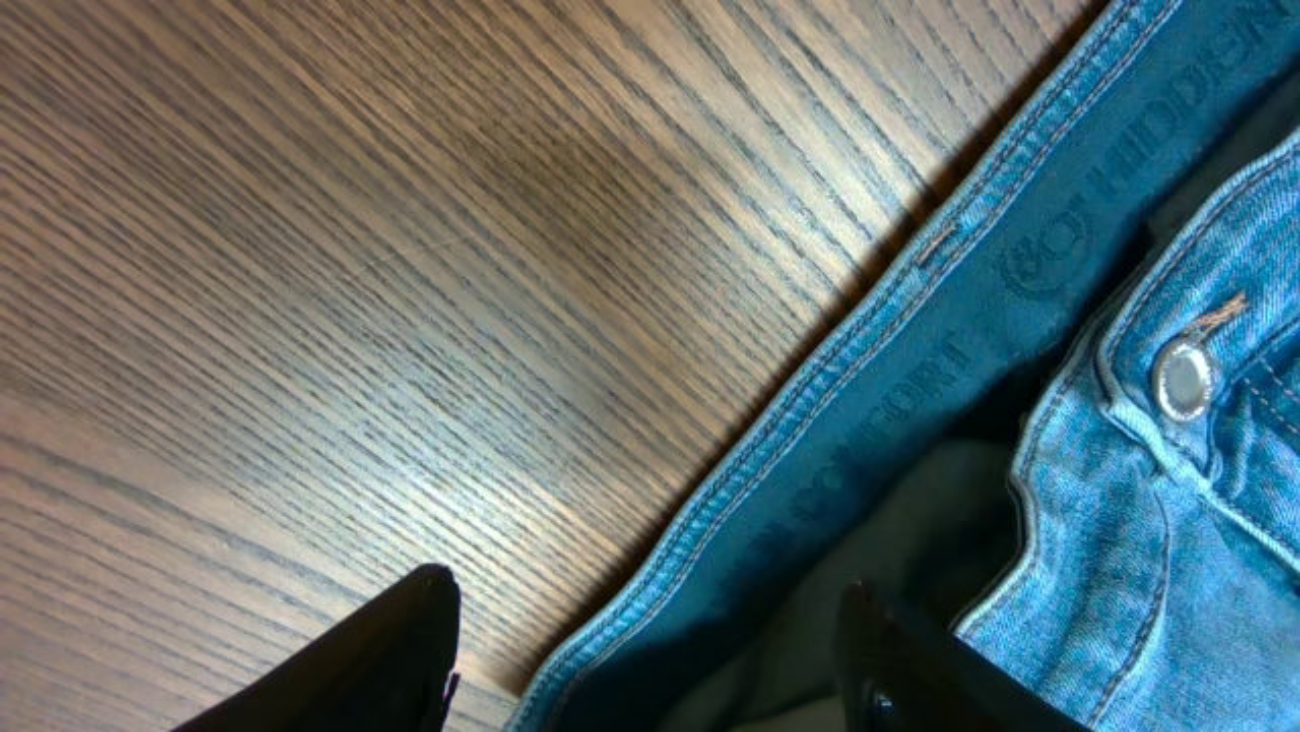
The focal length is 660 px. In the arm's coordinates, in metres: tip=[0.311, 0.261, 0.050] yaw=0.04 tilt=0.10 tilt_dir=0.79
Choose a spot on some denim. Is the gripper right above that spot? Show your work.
Denim: pixel (1134, 617)
Where the gripper would land: (629, 417)
Offset right in the image ≈ 0.097 m
Offset up in the image ≈ -0.024 m
Image right, in the arm's axes = (cos(yaw), sin(yaw)) = (cos(0.04), sin(0.04)) = (0.999, 0.040)
Image up, in the arm's axes = (-sin(yaw), cos(yaw)) = (-0.040, 0.999)
Move = offset right × image right + offset up × image up = 0.097 × (0.999, 0.040) + (-0.024) × (-0.040, 0.999) = (0.098, -0.020) m
New position = tip + move = (0.311, 0.261) + (0.098, -0.020) = (0.409, 0.241) m
Distance to move = √(0.098² + (-0.020)²) = 0.100 m
Lined up (within 0.02 m)? 0.100 ≥ 0.02, so no
